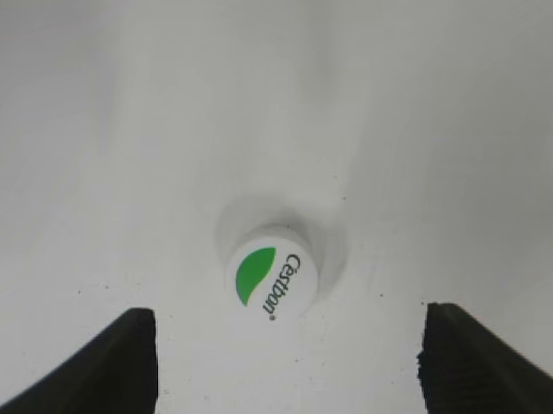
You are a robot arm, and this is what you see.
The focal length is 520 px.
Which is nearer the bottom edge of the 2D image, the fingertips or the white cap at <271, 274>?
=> The fingertips are nearer the bottom of the 2D image than the white cap at <271, 274>.
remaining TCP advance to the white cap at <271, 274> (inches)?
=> 1.6 in more.
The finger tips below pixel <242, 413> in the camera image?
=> No.
